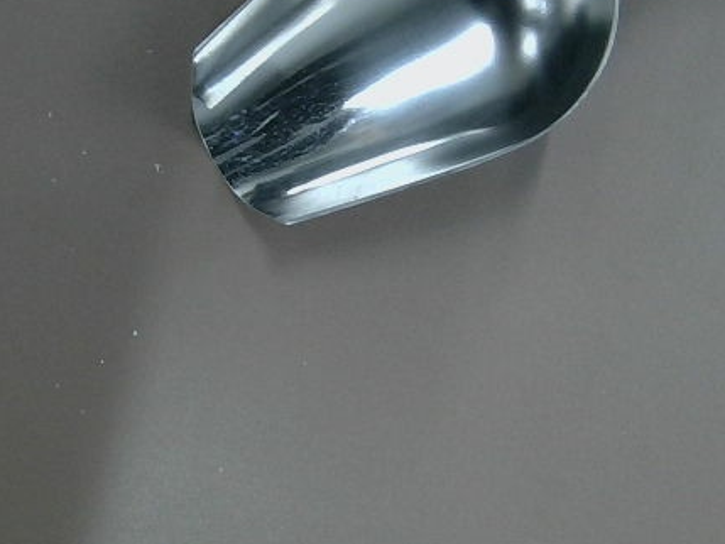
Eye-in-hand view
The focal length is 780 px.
[request] At what distance from the camera does the surface at (x=529, y=301) appear, in cm? Roughly is fine.
[reply] Around 31 centimetres.
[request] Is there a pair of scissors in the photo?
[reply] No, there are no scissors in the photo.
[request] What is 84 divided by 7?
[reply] 84 divided by 7 is 12.
[request] How far away from the viewer does the surface at (x=458, y=443) sit, in cm? Roughly is fine.
[reply] Around 31 centimetres.
[request] Please report the distance between the lens and the surface at (x=722, y=443). (in cm) Roughly is fine.
[reply] Around 32 centimetres.
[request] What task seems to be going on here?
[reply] It may be a scooping task, though nothing is being scooped in this view.
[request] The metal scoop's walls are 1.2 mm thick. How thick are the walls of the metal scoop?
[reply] The scoop's walls are 1.2 mm thick.
[request] Work out how far the metal scoop located at (x=413, y=26) is from the camera's viewpoint. (in cm) Roughly is fine.
[reply] Around 27 centimetres.
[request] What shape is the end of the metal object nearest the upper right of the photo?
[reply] That end is rounded.
